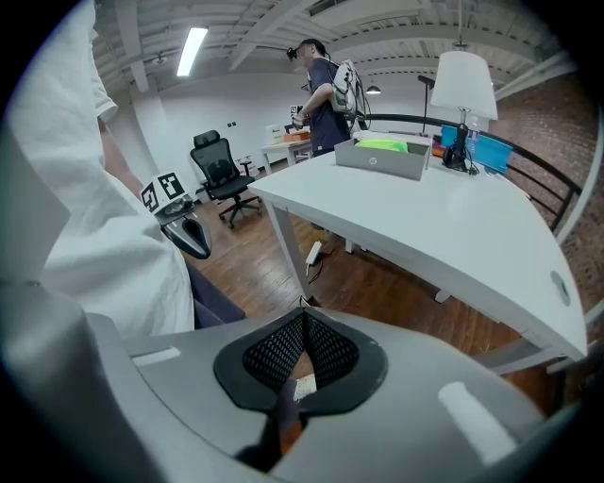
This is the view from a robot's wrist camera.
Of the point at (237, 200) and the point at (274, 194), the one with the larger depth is the point at (237, 200).
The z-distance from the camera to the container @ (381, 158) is 290 mm.
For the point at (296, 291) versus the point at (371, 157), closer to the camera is the point at (371, 157).
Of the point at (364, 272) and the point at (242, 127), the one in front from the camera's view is the point at (364, 272).
